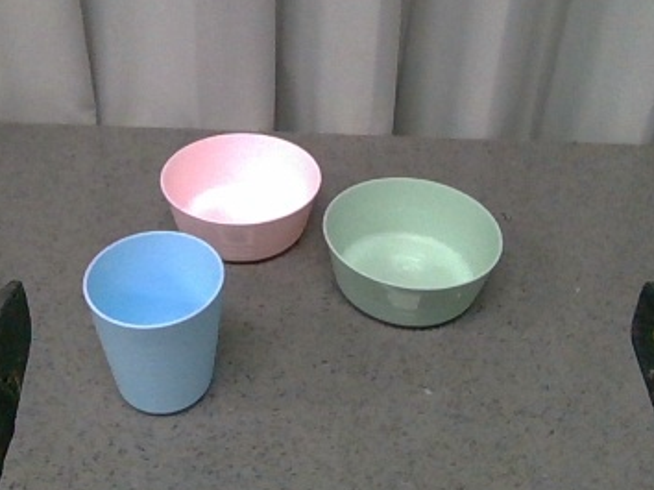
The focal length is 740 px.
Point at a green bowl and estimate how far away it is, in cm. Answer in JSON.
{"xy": [412, 243], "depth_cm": 54.9}
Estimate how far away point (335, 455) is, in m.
0.40
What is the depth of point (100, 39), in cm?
69.1
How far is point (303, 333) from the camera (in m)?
0.48
